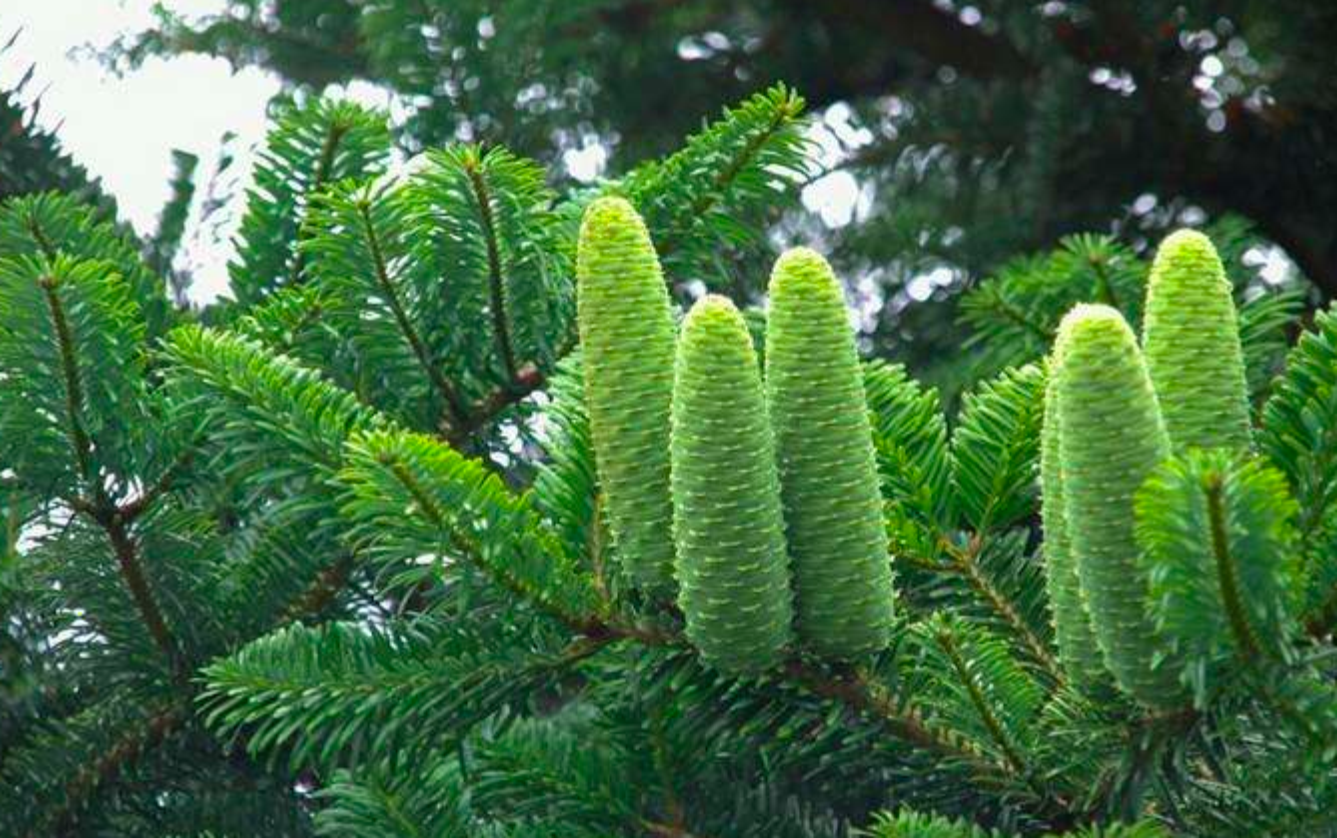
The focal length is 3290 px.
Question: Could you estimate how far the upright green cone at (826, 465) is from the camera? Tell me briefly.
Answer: Maybe 1107mm.

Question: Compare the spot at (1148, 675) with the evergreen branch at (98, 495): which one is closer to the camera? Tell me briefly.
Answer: The spot at (1148, 675) is closest.

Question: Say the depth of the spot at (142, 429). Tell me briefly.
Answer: Maybe 1275mm.

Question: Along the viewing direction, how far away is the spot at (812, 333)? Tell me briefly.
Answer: Approximately 1109mm.

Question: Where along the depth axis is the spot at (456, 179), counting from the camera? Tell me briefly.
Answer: The spot at (456, 179) sits about 1296mm away.

